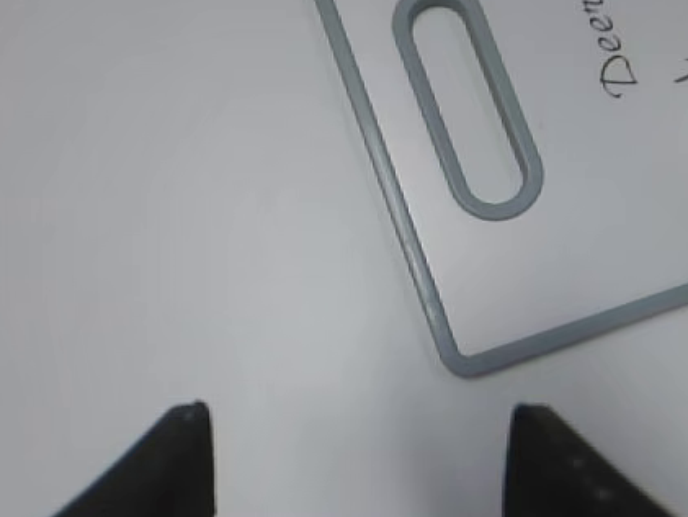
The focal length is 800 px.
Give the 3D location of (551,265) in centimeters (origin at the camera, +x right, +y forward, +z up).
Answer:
(8.7, 33.7, -0.3)

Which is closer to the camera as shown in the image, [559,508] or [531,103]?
[559,508]

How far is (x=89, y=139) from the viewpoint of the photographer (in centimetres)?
36.8

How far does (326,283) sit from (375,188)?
0.05 metres

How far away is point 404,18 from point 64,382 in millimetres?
219

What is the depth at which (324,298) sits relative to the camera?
34.9cm

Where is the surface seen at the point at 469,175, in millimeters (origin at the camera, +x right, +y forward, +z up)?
(55, 348, 36)

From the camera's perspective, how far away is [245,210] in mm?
357

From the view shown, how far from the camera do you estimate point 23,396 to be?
1.167 ft

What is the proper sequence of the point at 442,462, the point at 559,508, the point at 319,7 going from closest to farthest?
the point at 559,508, the point at 442,462, the point at 319,7

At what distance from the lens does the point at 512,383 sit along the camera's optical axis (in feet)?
1.11

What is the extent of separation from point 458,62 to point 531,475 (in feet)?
0.92

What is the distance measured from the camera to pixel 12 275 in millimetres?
363

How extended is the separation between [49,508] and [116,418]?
0.05 meters

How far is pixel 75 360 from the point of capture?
1.167 ft

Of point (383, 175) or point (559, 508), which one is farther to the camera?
point (383, 175)

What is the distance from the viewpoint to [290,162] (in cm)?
35.8

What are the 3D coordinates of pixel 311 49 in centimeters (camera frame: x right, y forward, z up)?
(-1.5, 36.4, 9.5)

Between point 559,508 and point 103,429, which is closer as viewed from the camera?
point 559,508

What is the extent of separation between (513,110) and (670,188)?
73 mm

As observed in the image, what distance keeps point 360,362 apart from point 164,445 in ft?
0.80

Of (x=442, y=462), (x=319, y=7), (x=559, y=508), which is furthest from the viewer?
(x=319, y=7)

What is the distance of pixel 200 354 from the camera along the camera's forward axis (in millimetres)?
351
